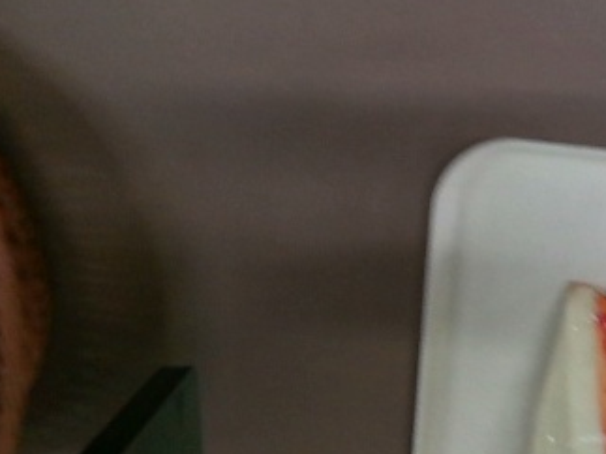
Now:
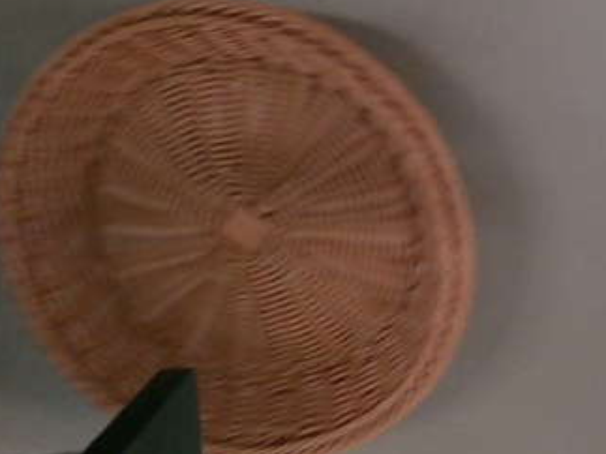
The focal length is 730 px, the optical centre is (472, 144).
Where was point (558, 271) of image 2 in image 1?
[204, 318]
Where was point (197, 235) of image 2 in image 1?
out of view
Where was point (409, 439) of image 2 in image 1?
out of view
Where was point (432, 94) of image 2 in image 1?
[13, 89]
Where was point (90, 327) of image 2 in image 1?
out of view
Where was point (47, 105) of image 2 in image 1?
out of view
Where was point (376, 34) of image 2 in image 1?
out of view
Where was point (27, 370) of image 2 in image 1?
out of view
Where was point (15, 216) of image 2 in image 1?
out of view
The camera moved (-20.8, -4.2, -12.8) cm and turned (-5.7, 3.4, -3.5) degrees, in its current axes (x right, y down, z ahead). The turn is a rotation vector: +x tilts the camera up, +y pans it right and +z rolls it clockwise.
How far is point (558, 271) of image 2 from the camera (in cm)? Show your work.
Match in image 1: (204, 318)
Lens distortion: small
With the camera's turn undone = (204, 318) rotated by (5.7, -3.4, 3.5) degrees = (151, 228)
Disparity in x = 151 - 558 = -407 px
Pixels from centre = 151 - 472 = -321 px
Depth = (focal length * move right - pixels from centre * move ahead) / disparity = (730 * (-20.8) - (-321) * (-12.8)) / (-407) = (-15184 - 4108.8) / (-407) = -19292.8 / (-407) = 47.4 cm
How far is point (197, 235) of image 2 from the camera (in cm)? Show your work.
Match in image 1: out of view, so can't triangulate
Depth by eye ≈ 47.0 cm
